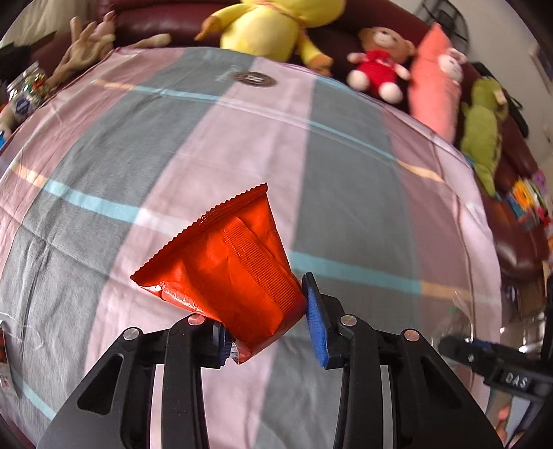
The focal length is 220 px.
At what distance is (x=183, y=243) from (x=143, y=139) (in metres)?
0.193

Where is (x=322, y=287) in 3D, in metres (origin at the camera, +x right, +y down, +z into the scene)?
(0.037, 0.051, 0.170)

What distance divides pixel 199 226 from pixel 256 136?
184mm

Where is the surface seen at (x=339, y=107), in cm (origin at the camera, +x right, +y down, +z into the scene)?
(11.7, -21.4, 34.6)

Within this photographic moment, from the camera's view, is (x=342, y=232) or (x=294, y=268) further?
(x=342, y=232)

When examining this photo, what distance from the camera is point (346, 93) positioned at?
15.49 inches

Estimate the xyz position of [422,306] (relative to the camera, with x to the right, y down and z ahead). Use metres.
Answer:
(0.159, 0.089, 0.185)

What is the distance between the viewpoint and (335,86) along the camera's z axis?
15.44 inches

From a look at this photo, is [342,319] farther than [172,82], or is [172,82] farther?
[172,82]

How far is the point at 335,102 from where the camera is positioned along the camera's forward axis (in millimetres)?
353

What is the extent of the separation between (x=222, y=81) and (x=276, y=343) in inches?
15.12

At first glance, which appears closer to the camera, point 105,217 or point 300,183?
point 105,217

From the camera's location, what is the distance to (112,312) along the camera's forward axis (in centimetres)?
11.5

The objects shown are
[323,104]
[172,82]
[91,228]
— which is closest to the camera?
[91,228]

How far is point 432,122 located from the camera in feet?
1.728

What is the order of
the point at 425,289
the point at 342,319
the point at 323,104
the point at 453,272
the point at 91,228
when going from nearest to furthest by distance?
the point at 342,319 → the point at 91,228 → the point at 425,289 → the point at 453,272 → the point at 323,104

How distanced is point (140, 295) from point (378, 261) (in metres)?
0.212

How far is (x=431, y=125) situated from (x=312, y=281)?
2.462ft

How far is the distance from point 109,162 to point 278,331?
0.765 ft

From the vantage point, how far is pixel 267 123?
0.858 ft

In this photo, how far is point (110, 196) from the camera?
159mm

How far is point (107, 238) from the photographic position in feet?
0.459

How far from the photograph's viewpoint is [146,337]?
0.065 m
